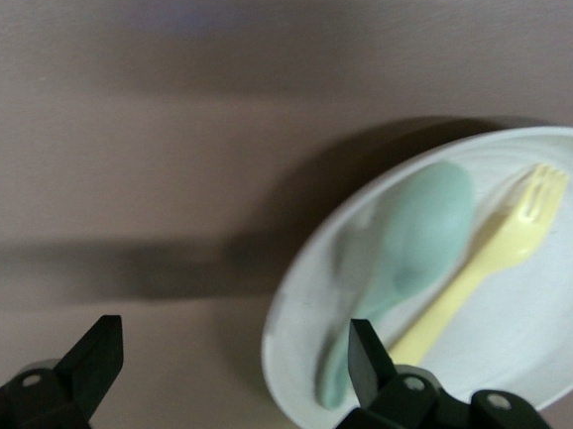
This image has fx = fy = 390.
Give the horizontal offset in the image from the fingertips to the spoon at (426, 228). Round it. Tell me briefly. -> About 8 centimeters right, I think.
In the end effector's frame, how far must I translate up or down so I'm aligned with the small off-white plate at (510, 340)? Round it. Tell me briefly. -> Shift 3 centimeters down.
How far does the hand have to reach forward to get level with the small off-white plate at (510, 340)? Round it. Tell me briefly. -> Around 6 centimeters forward.
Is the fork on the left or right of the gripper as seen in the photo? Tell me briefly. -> Should be right.
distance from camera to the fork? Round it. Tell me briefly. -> Estimated at 18 centimeters.
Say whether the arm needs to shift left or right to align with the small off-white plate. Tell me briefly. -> That's right.
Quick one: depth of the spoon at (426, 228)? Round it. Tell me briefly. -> I'd estimate 16 centimeters.
